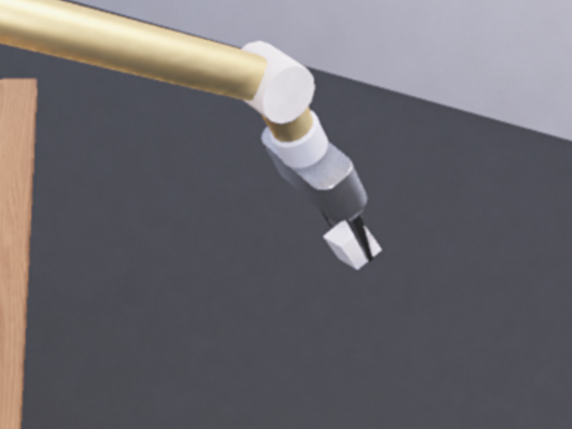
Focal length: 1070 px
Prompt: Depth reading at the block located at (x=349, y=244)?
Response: 1.28m

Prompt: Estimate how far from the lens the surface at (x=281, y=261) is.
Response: 2.89m

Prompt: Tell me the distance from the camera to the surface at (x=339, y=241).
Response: 1.29m

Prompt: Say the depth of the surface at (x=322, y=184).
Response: 1.14m

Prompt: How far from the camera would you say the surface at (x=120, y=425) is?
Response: 2.31m

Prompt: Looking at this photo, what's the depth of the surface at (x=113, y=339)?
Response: 2.56m

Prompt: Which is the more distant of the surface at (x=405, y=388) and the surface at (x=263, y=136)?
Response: the surface at (x=405, y=388)

